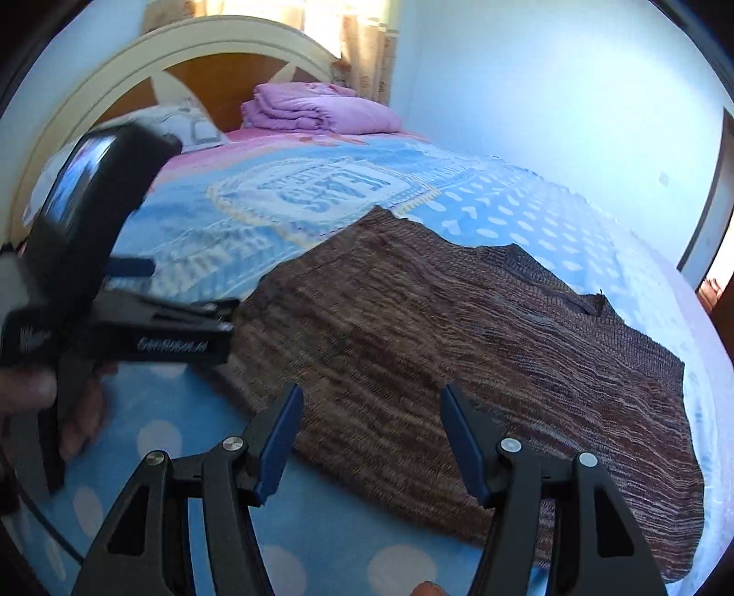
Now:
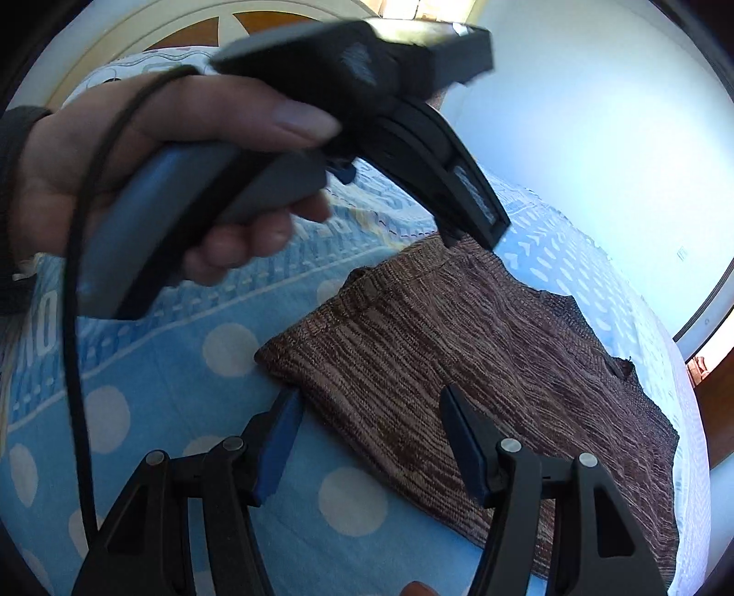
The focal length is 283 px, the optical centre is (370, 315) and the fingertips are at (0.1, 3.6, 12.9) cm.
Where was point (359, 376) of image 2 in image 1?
[259, 361]
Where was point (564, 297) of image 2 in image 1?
[504, 247]
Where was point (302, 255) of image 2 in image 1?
[226, 276]
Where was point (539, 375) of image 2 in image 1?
[466, 329]
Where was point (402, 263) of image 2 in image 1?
[301, 260]
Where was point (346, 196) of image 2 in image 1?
[272, 215]
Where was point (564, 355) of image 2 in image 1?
[502, 304]
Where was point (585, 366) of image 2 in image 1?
[532, 309]
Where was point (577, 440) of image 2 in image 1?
[518, 388]
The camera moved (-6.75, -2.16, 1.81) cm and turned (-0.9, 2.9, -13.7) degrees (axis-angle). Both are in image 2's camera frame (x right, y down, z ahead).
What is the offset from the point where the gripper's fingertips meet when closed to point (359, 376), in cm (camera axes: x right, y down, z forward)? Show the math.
Same point in image 1: (259, 361)
Lens distortion: too large to triangulate
Estimated depth: about 12.8 cm
Right of the camera = (x - centre x) * depth / focal length = (359 - 370) * 12.8 / 283 = -0.5 cm
Down from the camera = (y - centre y) * depth / focal length = (376 - 315) * 12.8 / 283 = 2.8 cm
Offset = (right, down, depth) - fingertips = (-0.5, 2.8, 12.8) - (0.1, 3.6, 12.9) = (-0.6, -0.8, -0.1) cm
Between the fingers? yes
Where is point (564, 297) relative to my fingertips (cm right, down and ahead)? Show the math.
Same point in image 1: (504, 247)
Lens distortion: too large to triangulate
Estimated depth: about 25.1 cm
Right of the camera: about 20.8 cm
Down from the camera: about -1.9 cm
Offset = (right, down, depth) - fingertips = (20.8, -1.9, 25.1) - (0.1, 3.6, 12.9) = (20.7, -5.5, 12.2) cm
Between the fingers? no
